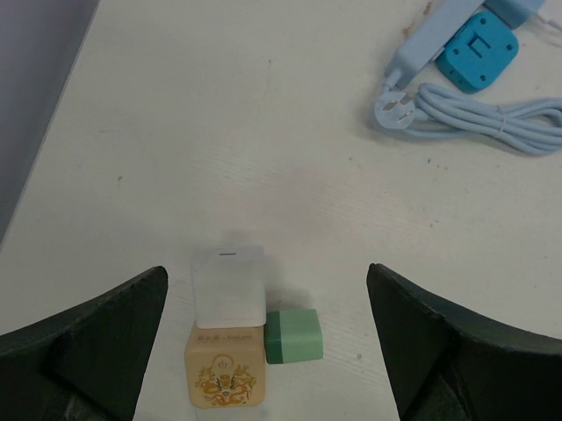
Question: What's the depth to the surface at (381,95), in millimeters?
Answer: Maybe 295 millimeters.

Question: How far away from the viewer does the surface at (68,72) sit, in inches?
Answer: Depth: 13.0 inches.

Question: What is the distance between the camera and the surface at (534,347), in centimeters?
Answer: It's roughly 6.2 centimeters from the lens.

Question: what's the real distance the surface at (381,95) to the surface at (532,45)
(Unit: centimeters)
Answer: Around 18.6 centimeters.

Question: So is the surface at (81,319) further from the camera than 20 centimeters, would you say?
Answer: no

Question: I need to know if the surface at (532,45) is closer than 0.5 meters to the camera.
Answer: yes

